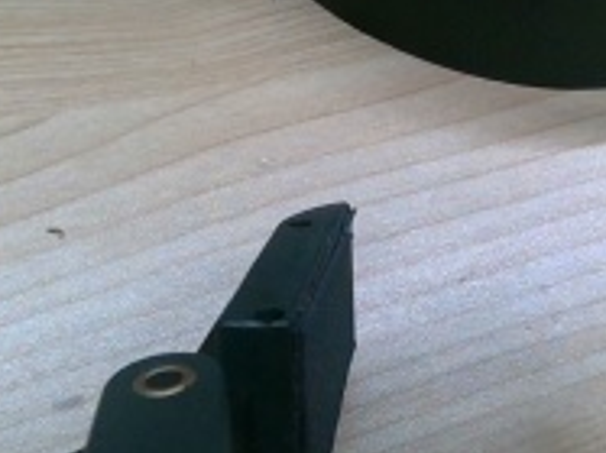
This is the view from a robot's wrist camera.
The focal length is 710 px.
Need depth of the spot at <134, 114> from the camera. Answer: Roughly 14.4 centimeters.
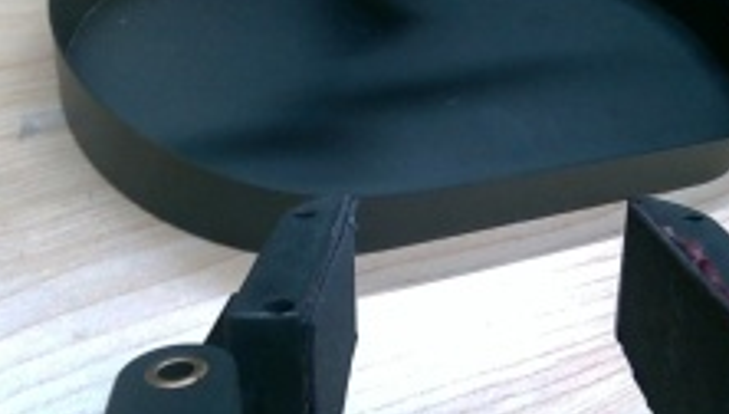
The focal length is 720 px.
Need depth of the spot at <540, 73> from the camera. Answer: Roughly 29.7 centimeters.
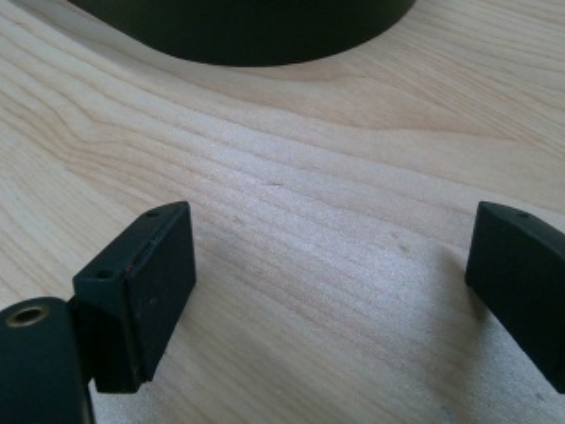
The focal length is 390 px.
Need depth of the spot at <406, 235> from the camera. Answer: Roughly 10.7 centimeters.
